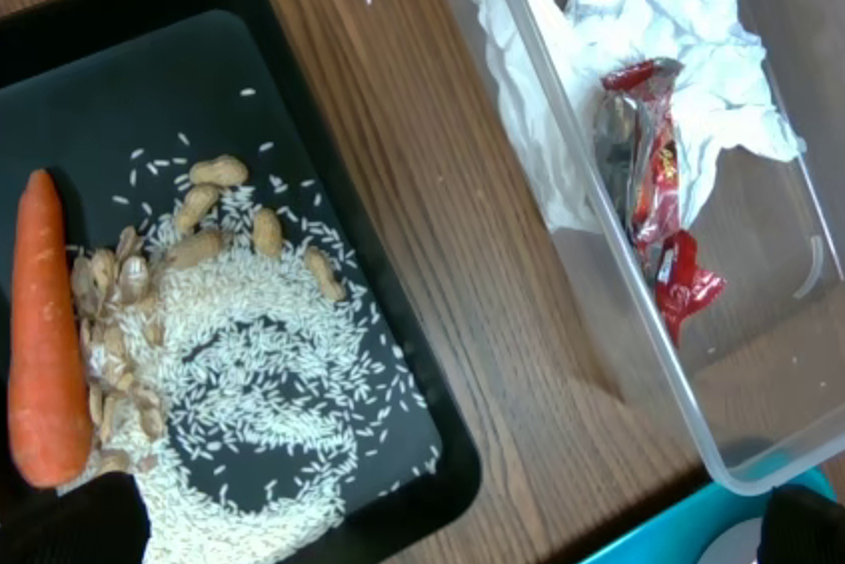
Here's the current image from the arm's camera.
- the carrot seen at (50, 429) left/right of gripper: left
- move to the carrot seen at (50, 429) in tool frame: left by 16.9 cm, down by 10.2 cm, forward by 14.3 cm
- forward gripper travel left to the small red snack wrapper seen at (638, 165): 21.9 cm
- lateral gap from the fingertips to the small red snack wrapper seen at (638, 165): right by 8.3 cm
